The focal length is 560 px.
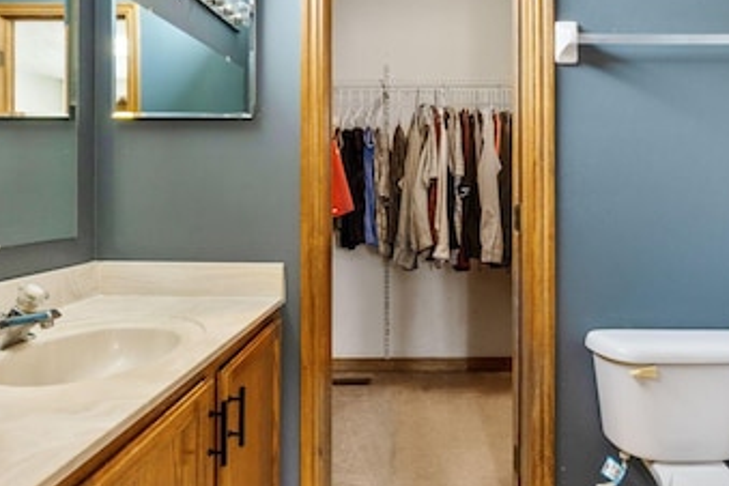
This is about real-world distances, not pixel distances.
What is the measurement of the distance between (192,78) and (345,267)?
180 centimetres

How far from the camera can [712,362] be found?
4.71 feet

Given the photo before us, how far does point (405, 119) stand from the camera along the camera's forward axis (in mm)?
3174

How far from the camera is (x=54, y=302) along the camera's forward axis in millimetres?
1663

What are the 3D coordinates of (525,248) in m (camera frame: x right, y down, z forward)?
(0.51, 0.01, 1.67)

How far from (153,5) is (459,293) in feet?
7.30

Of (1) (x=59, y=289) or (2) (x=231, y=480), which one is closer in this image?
(2) (x=231, y=480)

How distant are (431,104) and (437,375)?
1581 mm

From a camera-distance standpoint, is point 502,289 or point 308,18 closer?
point 308,18

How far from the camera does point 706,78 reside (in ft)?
5.03

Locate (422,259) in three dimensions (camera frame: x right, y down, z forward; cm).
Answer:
(35, 8, 315)

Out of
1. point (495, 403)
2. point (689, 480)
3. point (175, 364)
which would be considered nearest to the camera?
point (175, 364)

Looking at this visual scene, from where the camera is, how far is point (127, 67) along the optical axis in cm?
176

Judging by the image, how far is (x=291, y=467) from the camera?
180 centimetres

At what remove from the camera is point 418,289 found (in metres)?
3.34

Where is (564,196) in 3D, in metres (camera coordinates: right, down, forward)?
(0.62, -0.14, 1.63)

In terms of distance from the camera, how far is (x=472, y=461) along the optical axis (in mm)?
2377

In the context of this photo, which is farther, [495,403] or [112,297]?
[495,403]

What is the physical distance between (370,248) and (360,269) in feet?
0.47

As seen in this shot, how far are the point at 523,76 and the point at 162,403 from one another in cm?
127

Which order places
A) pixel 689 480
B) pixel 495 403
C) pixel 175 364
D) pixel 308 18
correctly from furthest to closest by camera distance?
pixel 495 403 → pixel 308 18 → pixel 689 480 → pixel 175 364

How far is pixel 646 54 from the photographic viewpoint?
5.08 feet

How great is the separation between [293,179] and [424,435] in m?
1.49
